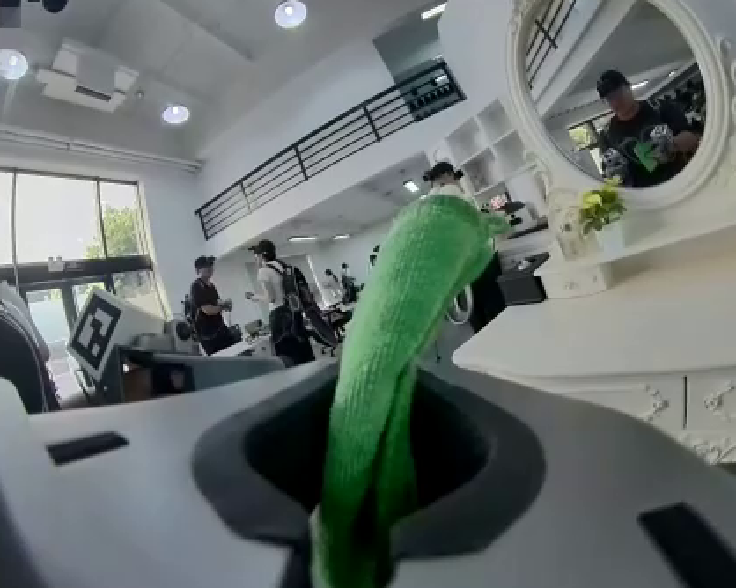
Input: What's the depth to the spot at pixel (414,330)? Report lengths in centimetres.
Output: 7.6 centimetres
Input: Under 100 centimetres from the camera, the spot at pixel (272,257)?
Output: No
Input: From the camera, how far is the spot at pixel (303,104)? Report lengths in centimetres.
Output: 396.0 centimetres
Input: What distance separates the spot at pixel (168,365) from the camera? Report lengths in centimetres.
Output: 17.3 centimetres
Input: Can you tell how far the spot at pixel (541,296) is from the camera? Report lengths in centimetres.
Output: 68.6 centimetres
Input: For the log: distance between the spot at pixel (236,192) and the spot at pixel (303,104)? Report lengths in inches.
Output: 90.3 inches
